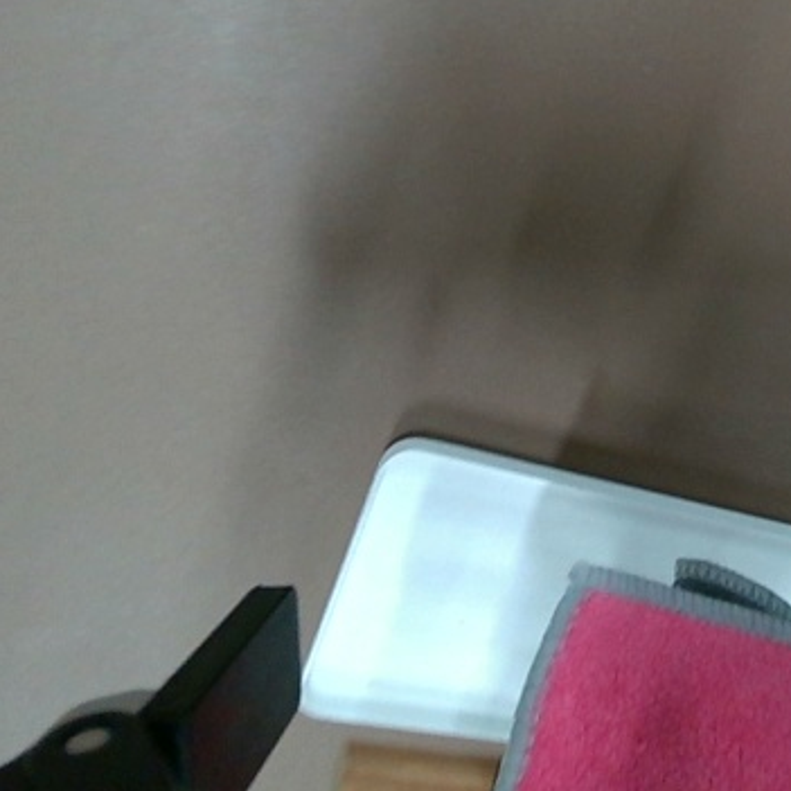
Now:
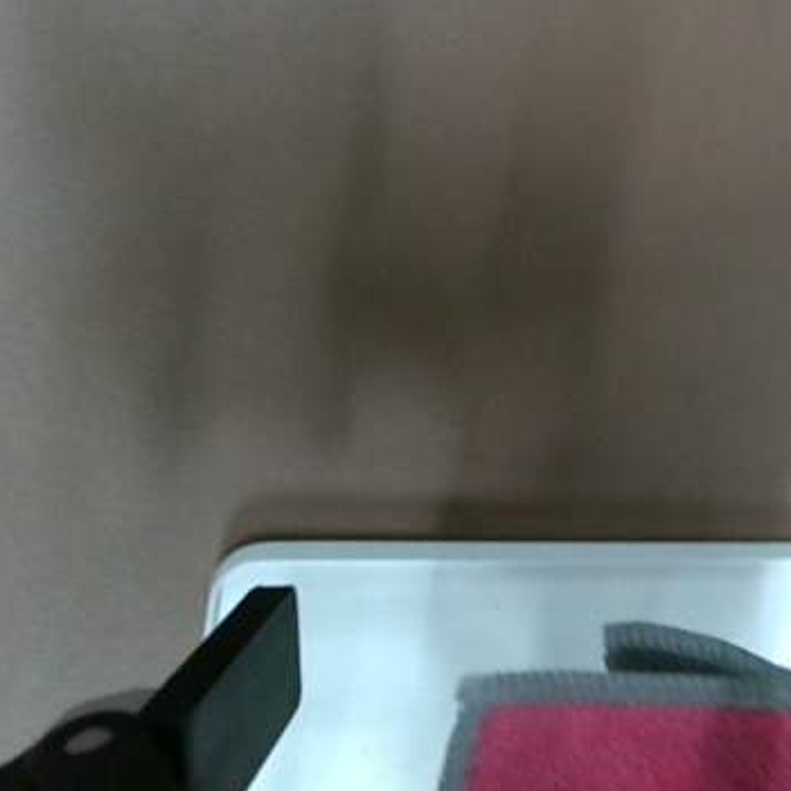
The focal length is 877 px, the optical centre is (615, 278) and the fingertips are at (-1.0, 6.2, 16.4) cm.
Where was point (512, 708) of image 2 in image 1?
[605, 595]
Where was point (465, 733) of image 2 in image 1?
[568, 604]
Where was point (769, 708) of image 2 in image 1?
out of view
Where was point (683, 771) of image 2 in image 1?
[722, 675]
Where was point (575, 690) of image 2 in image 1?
[652, 596]
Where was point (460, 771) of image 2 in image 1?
[560, 631]
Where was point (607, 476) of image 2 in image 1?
[700, 447]
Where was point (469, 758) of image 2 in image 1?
[568, 622]
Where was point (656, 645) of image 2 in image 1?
[717, 581]
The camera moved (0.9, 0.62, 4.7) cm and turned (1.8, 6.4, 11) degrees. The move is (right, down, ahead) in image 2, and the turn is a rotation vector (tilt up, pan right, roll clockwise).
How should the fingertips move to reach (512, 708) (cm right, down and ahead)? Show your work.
In image 1: (605, 595)
Lens distortion: small
Without the rotation = (605, 595) rotated by (-1.8, -6.4, -11) degrees = (571, 633)
Parallax in y = 633 - 708 = -75 px
Pixels from centre = 633 - 278 = 355 px
Depth = (focal length · move down - pixels from centre · move ahead) / parallax = (877 · 0.62 - 355 · 4.7) / (-75) = (543.74 - 1668.5) / (-75) = -1124.76 / (-75) = 15.0 cm
Right of the camera = (x - centre x) · depth / focal length = (512 - 615) · 15.0 / 877 = -1.8 cm
Down from the camera = (y - centre y) · depth / focal length = (708 - 278) · 15.0 / 877 = 7.4 cm
Offset = (right, down, depth) - fingertips = (-1.8, 7.4, 15.0) - (-1.0, 6.2, 16.4) = (-0.8, 1.2, -1.4) cm
Is that point where the fingertips would close? maybe
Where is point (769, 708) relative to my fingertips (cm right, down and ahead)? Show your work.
In image 1: out of view, so can't triangulate
Estimated depth ≈ 17.0 cm
Right of the camera = (x - centre x) · depth / focal length = (769 - 615) · 17.0 / 877 = 3.0 cm
Down from the camera = (y - centre y) · depth / focal length = (708 - 278) · 17.0 / 877 = 8.3 cm
Offset = (right, down, depth) - fingertips = (3.0, 8.3, 17.0) - (-1.0, 6.2, 16.4) = (4.0, 2.1, 0.6) cm
Is that point where the fingertips would close? no
